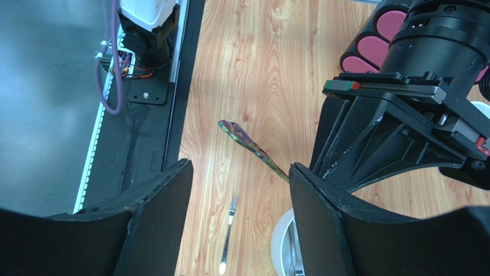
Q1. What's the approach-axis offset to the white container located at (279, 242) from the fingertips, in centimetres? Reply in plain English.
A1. In the pointing direction, the distance still to close between the jaws and the white container located at (279, 242) is 2.3 cm.

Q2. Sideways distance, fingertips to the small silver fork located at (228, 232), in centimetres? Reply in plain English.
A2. The left/right displacement of the small silver fork located at (228, 232) relative to the tool tip is 2.2 cm to the left.

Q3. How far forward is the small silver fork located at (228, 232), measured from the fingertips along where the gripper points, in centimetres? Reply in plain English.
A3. To be level with the small silver fork located at (228, 232), the gripper must still advance 5.9 cm.

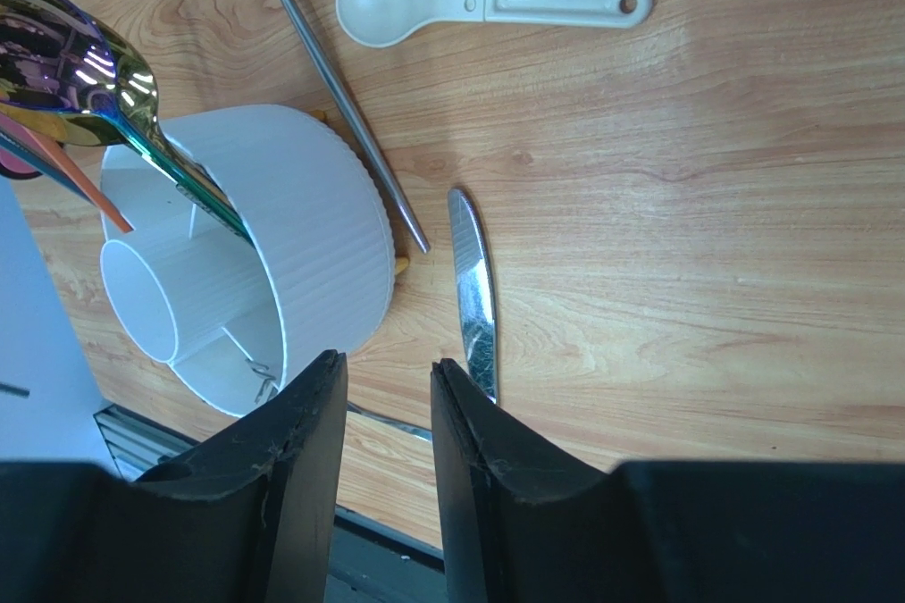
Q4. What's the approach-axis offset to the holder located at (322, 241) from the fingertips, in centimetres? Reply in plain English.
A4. In the pointing direction, the distance still to close between the jaws and the holder located at (322, 241) is 8.8 cm.

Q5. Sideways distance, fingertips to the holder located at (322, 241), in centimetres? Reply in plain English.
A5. The left/right displacement of the holder located at (322, 241) relative to the tool tip is 2.8 cm to the left.

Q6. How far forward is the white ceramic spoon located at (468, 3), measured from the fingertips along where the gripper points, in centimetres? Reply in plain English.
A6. To be level with the white ceramic spoon located at (468, 3), the gripper must still advance 14.5 cm.

